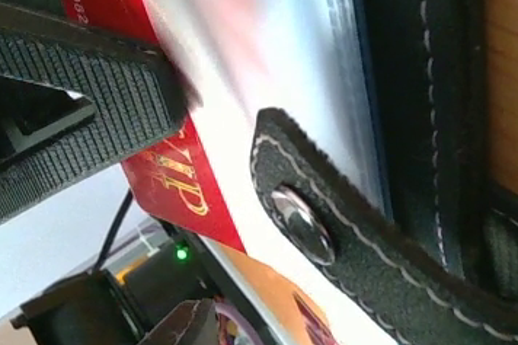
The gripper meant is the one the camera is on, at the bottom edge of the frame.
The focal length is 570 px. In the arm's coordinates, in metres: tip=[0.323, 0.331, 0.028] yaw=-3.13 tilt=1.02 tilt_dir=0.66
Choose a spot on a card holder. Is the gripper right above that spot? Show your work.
Card holder: at (470, 248)
Going straight down, the gripper lands at: (400, 262)
Offset right in the image ~ 0.010 m
Offset up in the image ~ 0.035 m
Image right, in the arm's axes = (cos(yaw), sin(yaw)) = (cos(-3.13), sin(-3.13)) = (-1.000, -0.012)
Image up, in the arm's axes = (-sin(yaw), cos(yaw)) = (0.012, -1.000)
Move = offset right * image right + offset up * image up = 0.010 * (-1.000, -0.012) + 0.035 * (0.012, -1.000) = (-0.010, -0.035) m
New position = tip + move = (0.323, 0.331) + (-0.010, -0.035) = (0.313, 0.296) m
Distance to move = sqrt((-0.010)**2 + (-0.035)**2) = 0.036 m
Lined up (within 0.02 m)? 0.036 >= 0.02, so no
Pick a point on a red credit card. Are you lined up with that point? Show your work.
Red credit card: at (170, 175)
Going straight down, the gripper lands at: (400, 262)
Offset right in the image ~ -0.050 m
Offset up in the image ~ -0.015 m (measured parallel to the ground, though from here the point appears above the landing spot)
Image right, in the arm's axes = (cos(yaw), sin(yaw)) = (cos(-3.13), sin(-3.13)) = (-1.000, -0.012)
Image up, in the arm's axes = (-sin(yaw), cos(yaw)) = (0.012, -1.000)
Move = offset right * image right + offset up * image up = -0.050 * (-1.000, -0.012) + (-0.015) * (0.012, -1.000) = (0.050, 0.016) m
New position = tip + move = (0.323, 0.331) + (0.050, 0.016) = (0.373, 0.347) m
Distance to move = sqrt(0.050**2 + 0.016**2) = 0.052 m
Lined up (within 0.02 m)? 0.052 >= 0.02, so no
